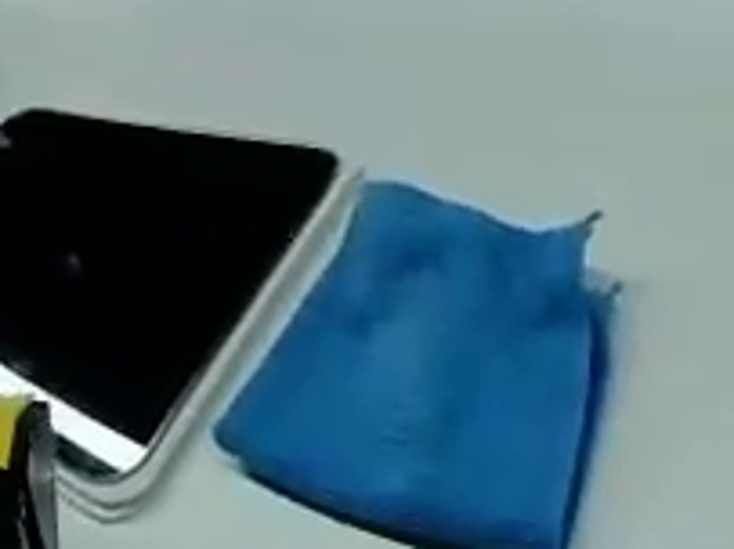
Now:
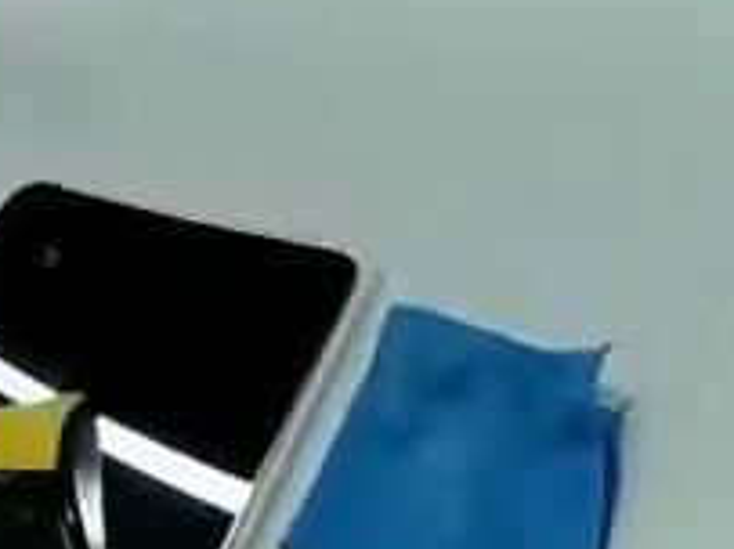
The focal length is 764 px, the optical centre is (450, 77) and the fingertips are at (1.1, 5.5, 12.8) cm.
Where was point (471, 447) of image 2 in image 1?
[439, 328]
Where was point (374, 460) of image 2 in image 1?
[329, 345]
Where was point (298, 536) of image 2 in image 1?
[238, 426]
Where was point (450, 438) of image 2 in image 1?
[415, 319]
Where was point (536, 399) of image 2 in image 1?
[515, 277]
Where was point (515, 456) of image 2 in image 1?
[487, 340]
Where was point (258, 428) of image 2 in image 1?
[213, 320]
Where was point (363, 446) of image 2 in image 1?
[319, 330]
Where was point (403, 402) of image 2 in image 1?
[367, 283]
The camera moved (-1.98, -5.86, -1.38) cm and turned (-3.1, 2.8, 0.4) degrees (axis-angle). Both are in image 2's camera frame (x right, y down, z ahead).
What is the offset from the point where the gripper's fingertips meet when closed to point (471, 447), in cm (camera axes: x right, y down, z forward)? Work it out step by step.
Match in image 1: (439, 328)
Lens distortion: too large to triangulate
Estimated depth ~ 22.4 cm
Right of the camera ~ 0.7 cm
Down from the camera ~ 11.8 cm
From the fingertips = (right, down, depth) - fingertips = (0.7, 11.8, 22.4) - (1.1, 5.5, 12.8) = (-0.4, 6.3, 9.6) cm
Between the fingers? no
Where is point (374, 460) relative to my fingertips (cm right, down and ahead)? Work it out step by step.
Match in image 1: (329, 345)
Lens distortion: too large to triangulate
Estimated depth ~ 22.6 cm
Right of the camera ~ -2.5 cm
Down from the camera ~ 12.5 cm
From the fingertips = (right, down, depth) - fingertips = (-2.5, 12.5, 22.6) - (1.1, 5.5, 12.8) = (-3.6, 7.0, 9.8) cm
Between the fingers? no
